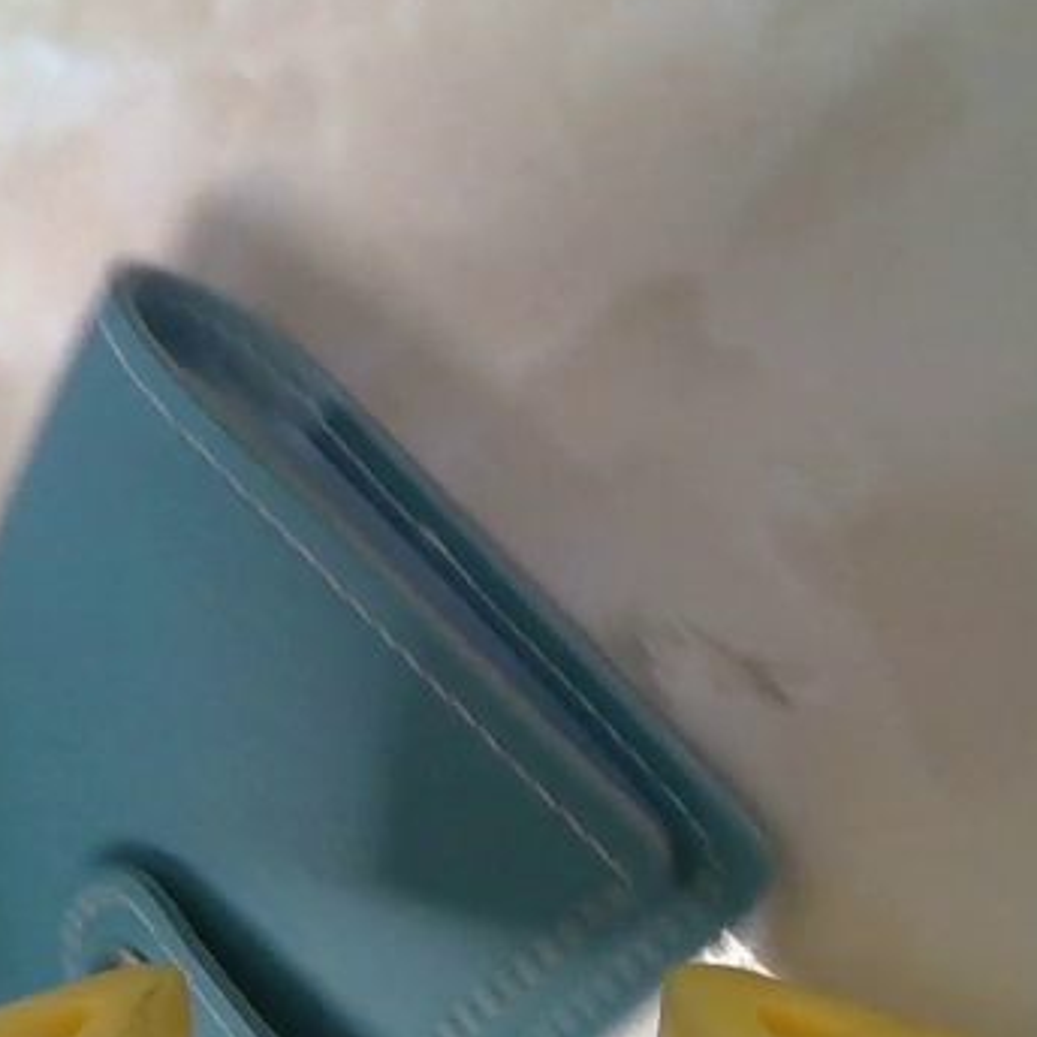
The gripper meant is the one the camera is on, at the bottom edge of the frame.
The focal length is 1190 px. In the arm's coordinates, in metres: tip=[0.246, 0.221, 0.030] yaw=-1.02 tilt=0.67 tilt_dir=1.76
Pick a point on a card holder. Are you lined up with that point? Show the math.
Card holder: at (272, 712)
Going straight down, the gripper lands at: (474, 983)
Offset right in the image ≈ -0.017 m
Offset up in the image ≈ 0.021 m
Image right, in the arm's axes = (cos(yaw), sin(yaw)) = (cos(-1.02), sin(-1.02)) = (0.523, -0.852)
Image up, in the arm's axes = (-sin(yaw), cos(yaw)) = (0.852, 0.523)
Move = offset right × image right + offset up × image up = -0.017 × (0.523, -0.852) + 0.021 × (0.852, 0.523) = (0.009, 0.025) m
Target = tip + move = (0.246, 0.221) + (0.009, 0.025) = (0.255, 0.246) m
Length of the move = √(0.009² + 0.025²) = 0.027 m
Lined up (within 0.02 m)? 0.027 ≥ 0.02, so no
